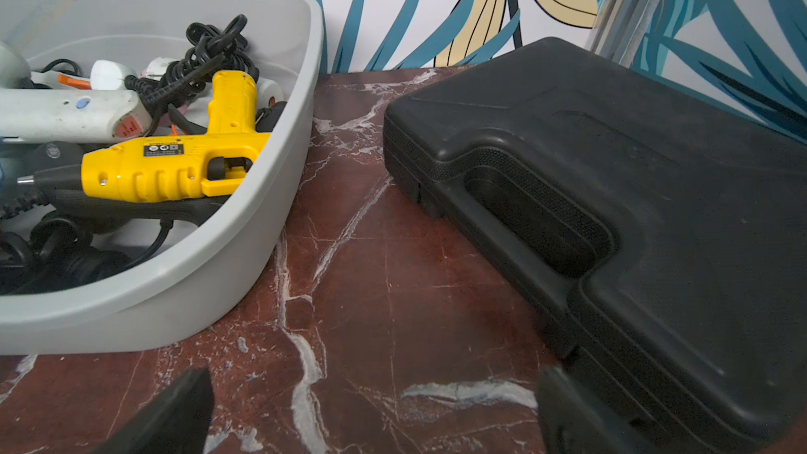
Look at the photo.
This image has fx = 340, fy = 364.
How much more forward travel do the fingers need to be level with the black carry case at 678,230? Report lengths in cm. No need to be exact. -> 7 centimetres
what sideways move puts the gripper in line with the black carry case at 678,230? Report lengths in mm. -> right 144 millimetres
